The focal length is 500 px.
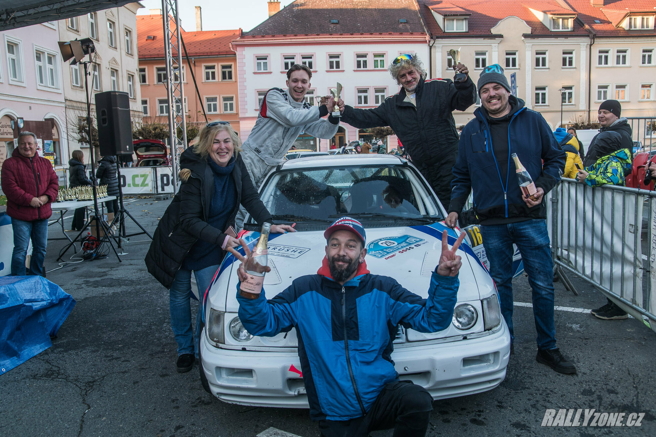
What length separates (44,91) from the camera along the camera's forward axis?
981 inches

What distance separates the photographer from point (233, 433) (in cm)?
264

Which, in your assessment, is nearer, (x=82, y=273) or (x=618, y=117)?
(x=618, y=117)

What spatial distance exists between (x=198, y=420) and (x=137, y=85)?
3540cm

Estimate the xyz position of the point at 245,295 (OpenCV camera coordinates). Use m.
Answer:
(-0.34, 0.31, 2.04)

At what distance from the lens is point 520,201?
318cm

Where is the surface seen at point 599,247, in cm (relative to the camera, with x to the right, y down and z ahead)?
(229, 24, 422)

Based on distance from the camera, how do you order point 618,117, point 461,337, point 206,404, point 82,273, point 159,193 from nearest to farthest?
point 461,337
point 206,404
point 618,117
point 82,273
point 159,193

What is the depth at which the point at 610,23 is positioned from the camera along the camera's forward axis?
1633 inches

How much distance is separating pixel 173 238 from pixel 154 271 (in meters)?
0.29

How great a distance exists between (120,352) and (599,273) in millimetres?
3940

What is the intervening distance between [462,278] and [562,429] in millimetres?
907

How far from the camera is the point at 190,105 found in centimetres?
4644

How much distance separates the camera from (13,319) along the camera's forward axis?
3.62m

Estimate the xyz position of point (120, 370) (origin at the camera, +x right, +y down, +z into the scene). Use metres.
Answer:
(-1.45, 1.07, 3.51)

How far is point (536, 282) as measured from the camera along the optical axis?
3.29m

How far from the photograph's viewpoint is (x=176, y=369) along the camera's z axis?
11.5 ft

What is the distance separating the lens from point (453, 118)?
4277mm

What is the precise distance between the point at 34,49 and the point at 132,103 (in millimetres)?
9691

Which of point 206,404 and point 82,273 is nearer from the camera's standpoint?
point 206,404

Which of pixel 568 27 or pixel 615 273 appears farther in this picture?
pixel 568 27

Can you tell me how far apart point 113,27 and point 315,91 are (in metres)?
15.4

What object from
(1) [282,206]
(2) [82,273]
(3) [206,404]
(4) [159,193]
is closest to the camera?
(3) [206,404]
